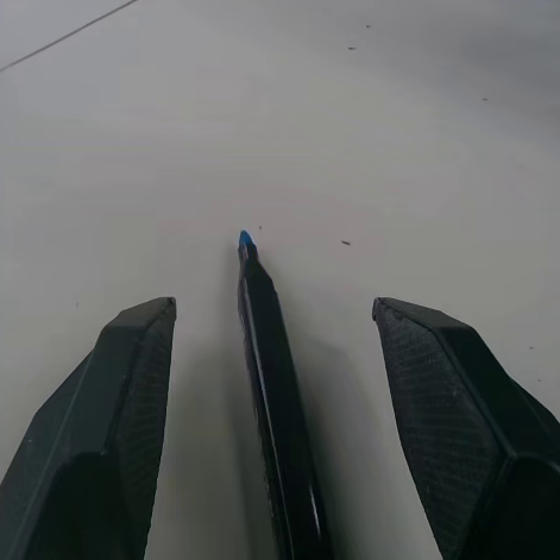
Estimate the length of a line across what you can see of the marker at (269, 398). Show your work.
Actual size ≈ 1.1 cm
Edges: (252, 402), (299, 392)
Apparent size = √((299 − 252)² + (402 − 392)²) = 48 px
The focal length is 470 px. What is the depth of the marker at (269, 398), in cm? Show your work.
Depth = focal length × actual size ÷ apparent size = 470 × 1.1 ÷ 48 = 10.8 cm
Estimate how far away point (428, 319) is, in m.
0.08
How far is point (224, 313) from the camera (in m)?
0.12
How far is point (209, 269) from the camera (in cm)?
12.9
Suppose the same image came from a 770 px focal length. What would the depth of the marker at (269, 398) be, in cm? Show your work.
Depth = focal length × actual size ÷ apparent size = 770 × 1.1 ÷ 48 = 17.6 cm
